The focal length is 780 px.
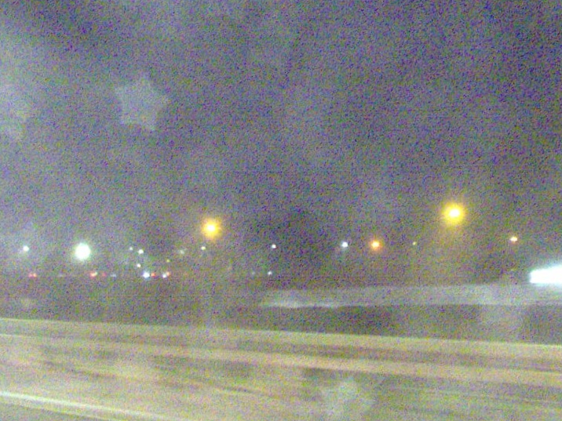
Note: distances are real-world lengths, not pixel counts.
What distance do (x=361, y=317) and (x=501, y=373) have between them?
7764 millimetres

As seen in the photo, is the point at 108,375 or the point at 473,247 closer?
the point at 108,375

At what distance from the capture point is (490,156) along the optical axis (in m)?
12.7

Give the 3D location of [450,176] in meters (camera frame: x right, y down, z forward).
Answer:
(2.86, -0.55, 13.53)

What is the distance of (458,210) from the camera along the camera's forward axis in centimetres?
1321

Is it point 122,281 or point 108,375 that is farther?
point 122,281

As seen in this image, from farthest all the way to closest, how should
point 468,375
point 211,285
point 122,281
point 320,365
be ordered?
point 122,281, point 211,285, point 320,365, point 468,375

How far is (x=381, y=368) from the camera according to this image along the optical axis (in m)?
6.41

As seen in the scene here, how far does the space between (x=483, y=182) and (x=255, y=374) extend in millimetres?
5373

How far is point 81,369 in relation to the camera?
34.1 ft

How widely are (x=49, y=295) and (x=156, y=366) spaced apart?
837cm

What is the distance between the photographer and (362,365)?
6577 mm

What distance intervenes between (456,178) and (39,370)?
23.7 ft

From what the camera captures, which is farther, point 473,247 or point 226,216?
point 226,216

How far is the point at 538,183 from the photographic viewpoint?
44.4 feet

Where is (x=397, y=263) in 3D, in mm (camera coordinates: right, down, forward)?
(1941, 874, 13194)

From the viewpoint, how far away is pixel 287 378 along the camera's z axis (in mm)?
9557

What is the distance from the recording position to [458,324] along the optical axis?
1095 cm

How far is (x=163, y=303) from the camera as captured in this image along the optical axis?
16.0m

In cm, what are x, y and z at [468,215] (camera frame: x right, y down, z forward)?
(337, 11, 1439)

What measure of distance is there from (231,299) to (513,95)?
630 centimetres

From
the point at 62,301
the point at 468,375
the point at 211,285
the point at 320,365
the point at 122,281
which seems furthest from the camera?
the point at 62,301

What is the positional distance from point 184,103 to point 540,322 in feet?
29.7
